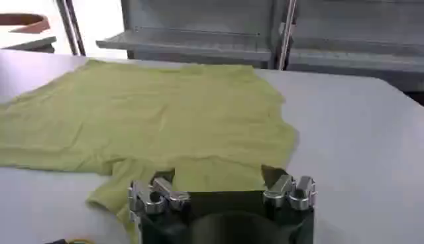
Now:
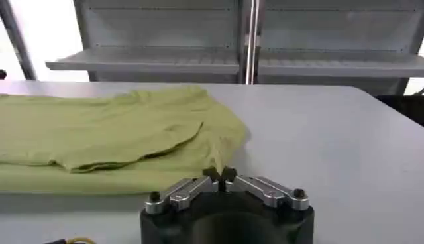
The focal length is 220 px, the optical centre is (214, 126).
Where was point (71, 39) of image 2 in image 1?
[112, 20]
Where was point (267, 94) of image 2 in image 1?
[300, 80]
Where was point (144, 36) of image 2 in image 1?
[181, 20]
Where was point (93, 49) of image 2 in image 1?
[133, 30]
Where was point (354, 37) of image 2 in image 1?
[389, 29]
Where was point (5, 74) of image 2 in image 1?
[53, 49]
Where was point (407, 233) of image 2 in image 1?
[403, 179]
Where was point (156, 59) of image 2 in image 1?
[192, 43]
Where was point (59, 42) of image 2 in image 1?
[100, 22]
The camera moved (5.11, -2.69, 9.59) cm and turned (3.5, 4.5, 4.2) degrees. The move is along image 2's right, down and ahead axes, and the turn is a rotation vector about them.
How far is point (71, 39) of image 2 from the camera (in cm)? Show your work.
Same point in image 1: (112, 20)
Lens distortion: small
Corrected for the turn = (112, 20) rotated by (-3.5, -4.5, -4.2) degrees = (86, 41)
Shift in x = 86 − 71 = 15 px
Pixels from centre = 86 − 214 = -128 px
Depth = (focal length × move right − pixels from centre × move ahead) / shift = (220 × 5.11 − (-128) × 9.59) / 15 = (1124.2 − (-1227.52)) / 15 = 2351.72 / 15 = 156.8 cm
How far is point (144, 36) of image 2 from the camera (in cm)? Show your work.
Same point in image 1: (181, 20)
Lens distortion: small
Corrected for the turn = (181, 20) rotated by (-3.5, -4.5, -4.2) degrees = (157, 38)
Shift in x = 157 − 144 = 13 px
Pixels from centre = 157 − 214 = -57 px
Depth = (focal length × move right − pixels from centre × move ahead) / shift = (220 × 5.11 − (-57) × 9.59) / 13 = (1124.2 − (-546.63)) / 13 = 1670.83 / 13 = 128.5 cm
